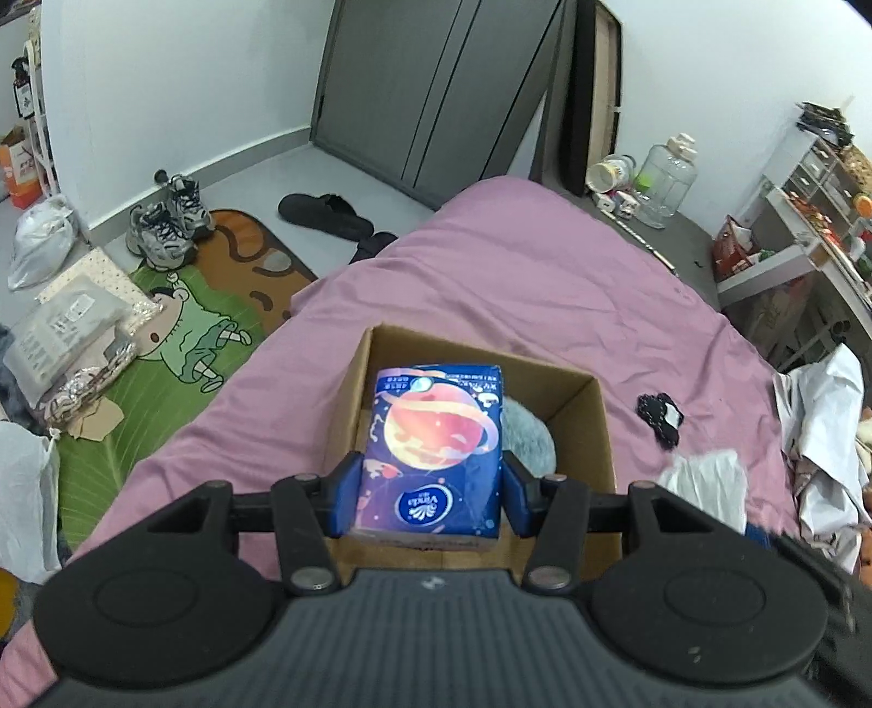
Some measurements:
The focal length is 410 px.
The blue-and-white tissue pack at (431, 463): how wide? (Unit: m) 0.046 m wide.
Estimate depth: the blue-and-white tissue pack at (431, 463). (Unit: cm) Close to 13.2 cm.
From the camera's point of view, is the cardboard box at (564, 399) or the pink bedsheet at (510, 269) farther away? The pink bedsheet is the farther one.
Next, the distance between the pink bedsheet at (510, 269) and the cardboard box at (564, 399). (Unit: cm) 21.3 cm or so.
